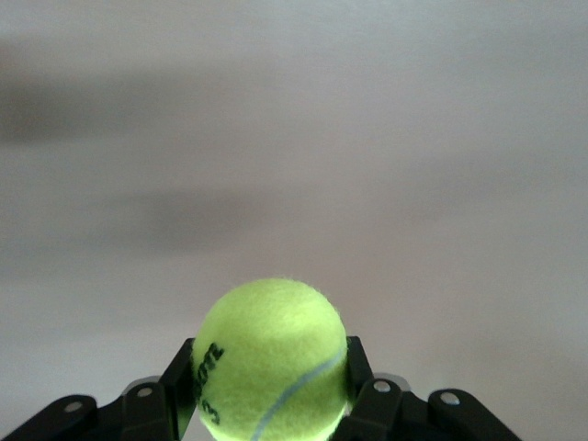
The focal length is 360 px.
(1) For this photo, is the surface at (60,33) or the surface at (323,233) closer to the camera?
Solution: the surface at (60,33)
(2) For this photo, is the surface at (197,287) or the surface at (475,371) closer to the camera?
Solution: the surface at (197,287)
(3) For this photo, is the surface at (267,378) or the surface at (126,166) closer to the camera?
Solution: the surface at (267,378)
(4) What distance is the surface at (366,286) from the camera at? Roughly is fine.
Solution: around 42 centimetres
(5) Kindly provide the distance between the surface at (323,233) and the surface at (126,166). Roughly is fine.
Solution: around 20 centimetres
